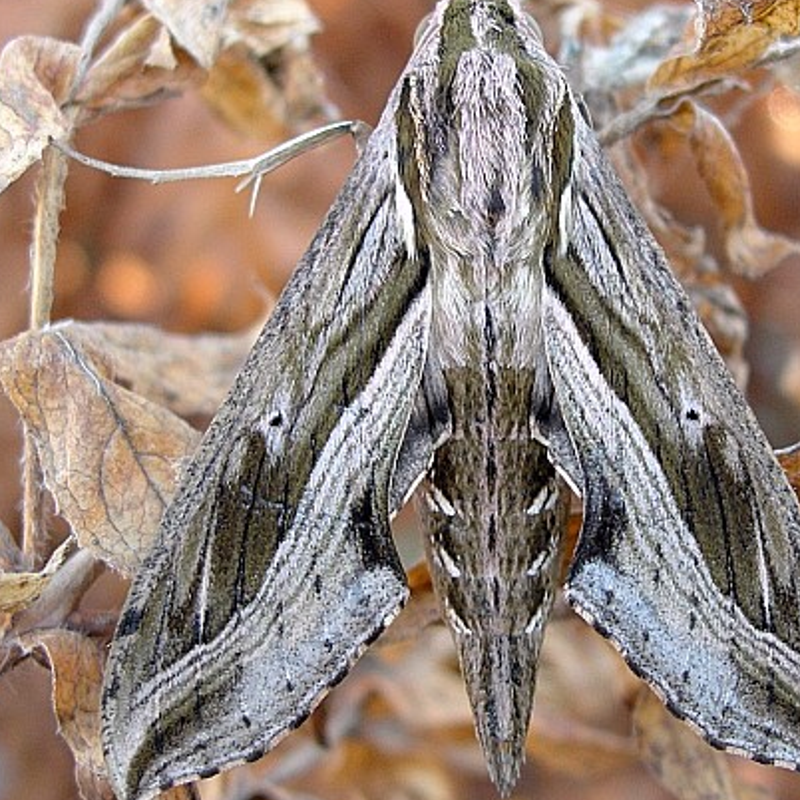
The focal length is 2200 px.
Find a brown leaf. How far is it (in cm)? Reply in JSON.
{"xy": [747, 799], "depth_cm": 12.1}
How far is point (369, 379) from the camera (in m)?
0.11
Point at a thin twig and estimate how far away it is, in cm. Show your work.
Position in the image: (38, 321)
Edge pixels: (30, 564), (50, 146)
Span in the image = sqrt((50 - 30)^2 + (564 - 146)^2) = 418 px
Real span ≈ 2.1 cm
Depth = focal length * real span / span in the image = 2200 * 2.1 / 418 = 11.1 cm
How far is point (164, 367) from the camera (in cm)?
12.2
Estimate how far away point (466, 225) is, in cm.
11.4
